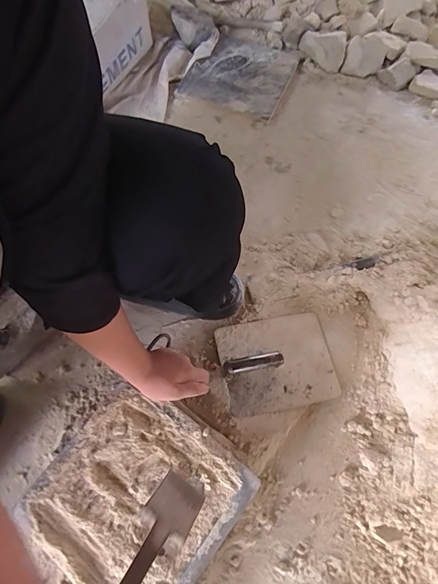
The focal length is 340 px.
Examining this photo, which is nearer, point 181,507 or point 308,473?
point 181,507

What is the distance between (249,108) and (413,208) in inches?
17.35

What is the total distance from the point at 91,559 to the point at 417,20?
4.203ft

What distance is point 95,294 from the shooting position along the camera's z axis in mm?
324

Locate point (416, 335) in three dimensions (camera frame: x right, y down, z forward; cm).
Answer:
(33.8, 7.5, 59.0)

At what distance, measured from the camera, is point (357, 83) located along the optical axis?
0.877m

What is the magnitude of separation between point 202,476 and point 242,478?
2.10 inches

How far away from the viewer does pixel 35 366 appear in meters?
0.638

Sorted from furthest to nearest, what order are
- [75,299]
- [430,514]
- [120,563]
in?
[430,514] > [120,563] > [75,299]

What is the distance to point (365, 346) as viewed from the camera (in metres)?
0.656

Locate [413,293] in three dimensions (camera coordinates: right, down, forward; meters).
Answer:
(0.346, 0.002, 0.614)

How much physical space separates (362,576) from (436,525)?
0.142 metres

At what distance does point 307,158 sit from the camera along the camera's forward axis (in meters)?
0.789

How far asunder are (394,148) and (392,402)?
57.8 cm

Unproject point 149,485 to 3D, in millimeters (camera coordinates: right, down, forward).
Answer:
(-93, 261, 465)

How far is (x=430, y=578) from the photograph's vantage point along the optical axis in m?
0.526

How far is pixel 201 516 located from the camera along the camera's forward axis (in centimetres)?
45.7

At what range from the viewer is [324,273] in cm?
67.5

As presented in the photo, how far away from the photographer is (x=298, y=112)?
0.839m

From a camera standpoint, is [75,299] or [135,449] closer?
[75,299]

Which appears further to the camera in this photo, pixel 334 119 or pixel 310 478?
pixel 334 119

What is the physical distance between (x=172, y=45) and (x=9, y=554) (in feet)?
3.382

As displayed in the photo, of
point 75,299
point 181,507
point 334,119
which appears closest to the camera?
point 75,299
